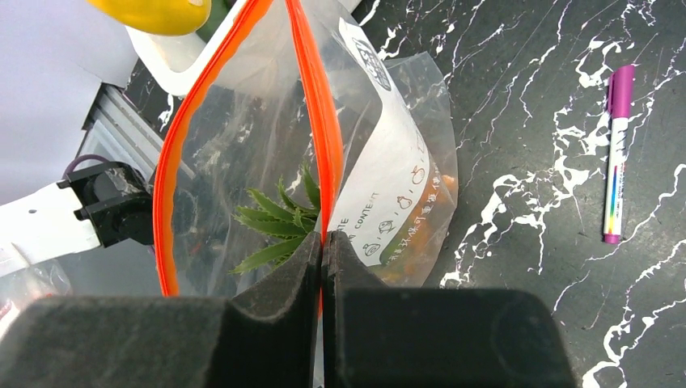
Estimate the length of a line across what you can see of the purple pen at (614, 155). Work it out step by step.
True size: about 14.0 cm
Edge pixels: (608, 242), (622, 66)
Apparent size = sqrt((622 - 608)^2 + (242 - 66)^2) = 177 px
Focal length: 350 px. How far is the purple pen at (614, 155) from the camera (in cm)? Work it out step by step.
Distance from the camera = focal length * true size / apparent size = 350 * 14.0 / 177 = 27.7 cm
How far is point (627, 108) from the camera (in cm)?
27.3
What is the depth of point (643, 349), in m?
0.269
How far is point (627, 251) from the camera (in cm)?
27.6
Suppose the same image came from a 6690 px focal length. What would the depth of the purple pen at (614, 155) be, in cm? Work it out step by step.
Distance from the camera = focal length * true size / apparent size = 6690 * 14.0 / 177 = 529.2 cm
